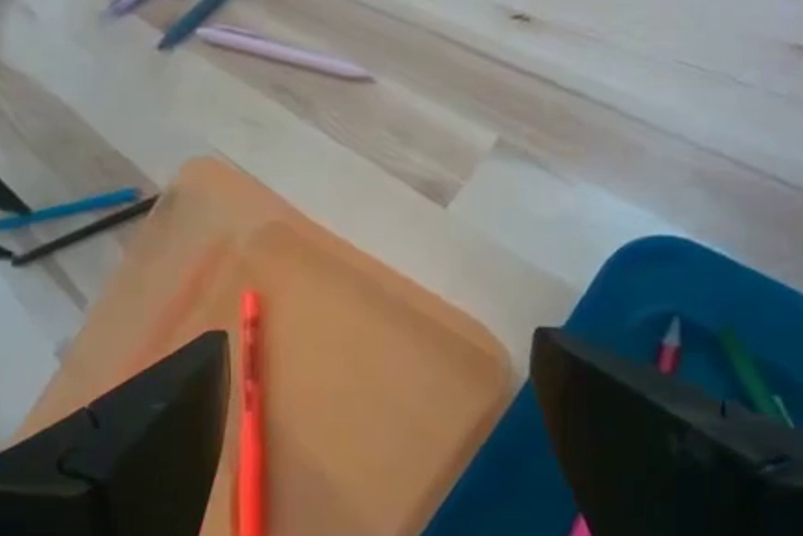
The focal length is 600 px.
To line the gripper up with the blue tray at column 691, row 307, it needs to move 12 cm to the right.
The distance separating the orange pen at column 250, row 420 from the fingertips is 22 cm.
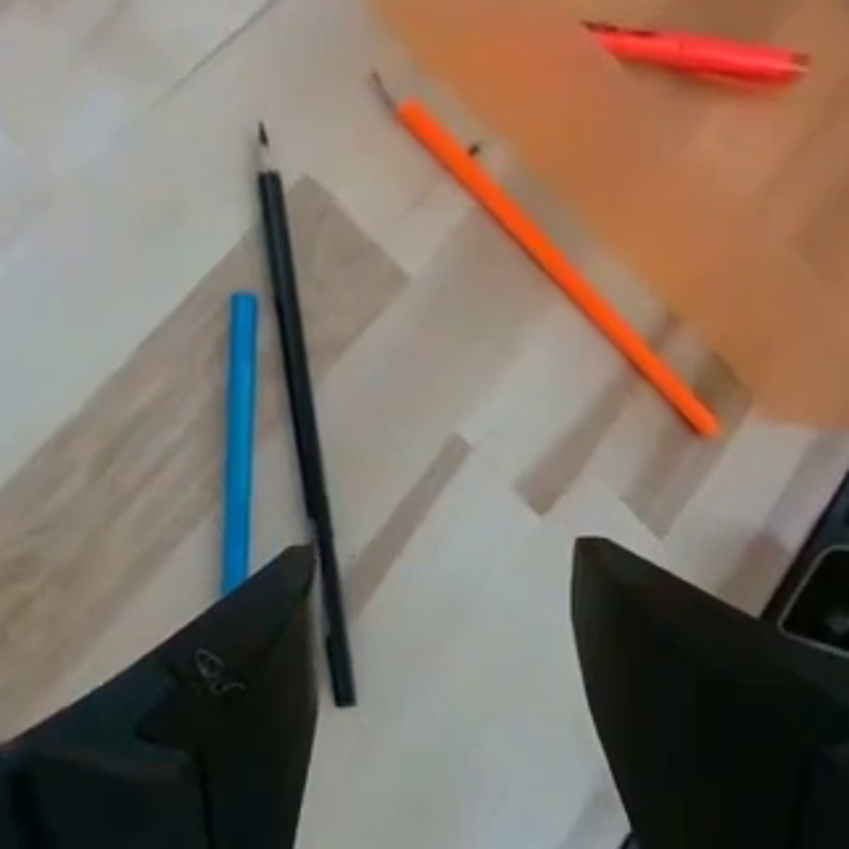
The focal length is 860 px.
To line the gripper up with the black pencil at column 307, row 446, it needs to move 3 cm to the left.
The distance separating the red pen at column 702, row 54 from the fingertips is 27 cm.
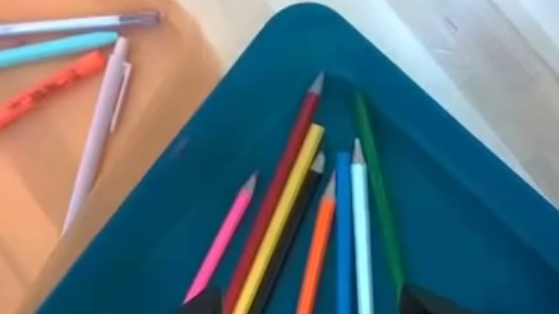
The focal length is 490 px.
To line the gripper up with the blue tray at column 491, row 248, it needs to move 10 cm to the right.
